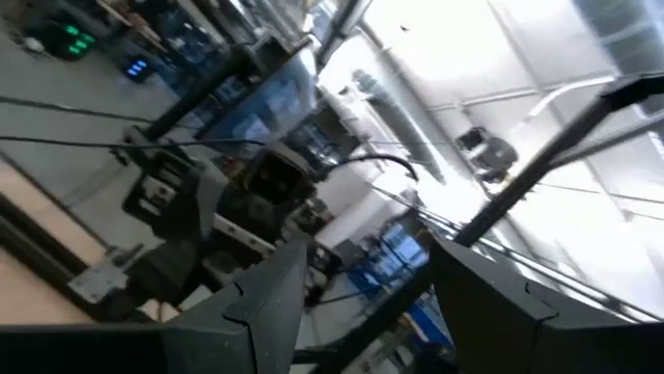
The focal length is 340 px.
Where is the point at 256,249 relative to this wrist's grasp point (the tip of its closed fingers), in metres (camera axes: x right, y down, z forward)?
(-0.077, 0.032, 0.180)

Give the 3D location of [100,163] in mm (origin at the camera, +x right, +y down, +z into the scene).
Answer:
(-1985, -227, 2818)

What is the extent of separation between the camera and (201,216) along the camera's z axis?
0.23 m

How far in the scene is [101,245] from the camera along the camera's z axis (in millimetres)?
705

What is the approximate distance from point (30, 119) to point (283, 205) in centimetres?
310.7

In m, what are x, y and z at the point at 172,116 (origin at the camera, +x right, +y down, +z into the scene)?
(-0.488, -0.221, 1.007)

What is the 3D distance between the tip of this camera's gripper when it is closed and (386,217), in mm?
4938

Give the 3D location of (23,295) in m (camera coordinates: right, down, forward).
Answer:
(-0.451, 0.152, 0.483)

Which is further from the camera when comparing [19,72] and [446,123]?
[446,123]

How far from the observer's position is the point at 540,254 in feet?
13.69

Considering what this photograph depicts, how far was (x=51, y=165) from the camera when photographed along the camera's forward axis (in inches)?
88.72

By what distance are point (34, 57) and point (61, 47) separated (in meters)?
0.51

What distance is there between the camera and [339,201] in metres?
5.12

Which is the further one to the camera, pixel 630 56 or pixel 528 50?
pixel 528 50

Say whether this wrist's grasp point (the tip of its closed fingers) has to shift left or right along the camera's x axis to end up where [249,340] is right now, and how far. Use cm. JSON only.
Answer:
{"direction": "left", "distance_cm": 2.5}

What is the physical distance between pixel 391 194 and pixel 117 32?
435.1 cm

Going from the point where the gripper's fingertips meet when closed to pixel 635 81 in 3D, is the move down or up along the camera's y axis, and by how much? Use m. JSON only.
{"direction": "up", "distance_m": 0.225}

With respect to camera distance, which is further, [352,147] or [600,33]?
[352,147]

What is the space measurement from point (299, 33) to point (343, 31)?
87.3cm

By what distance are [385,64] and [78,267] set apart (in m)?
4.33

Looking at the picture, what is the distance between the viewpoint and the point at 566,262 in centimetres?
406.1

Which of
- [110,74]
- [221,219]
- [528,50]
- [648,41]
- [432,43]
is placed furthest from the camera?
[110,74]

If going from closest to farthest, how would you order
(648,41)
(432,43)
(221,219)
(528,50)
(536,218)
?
(221,219) < (648,41) < (528,50) < (432,43) < (536,218)

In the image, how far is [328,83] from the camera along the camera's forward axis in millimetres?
4952

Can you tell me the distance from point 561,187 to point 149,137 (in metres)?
3.79

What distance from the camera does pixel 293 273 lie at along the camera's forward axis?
8.5 centimetres

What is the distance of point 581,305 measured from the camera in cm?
6.2
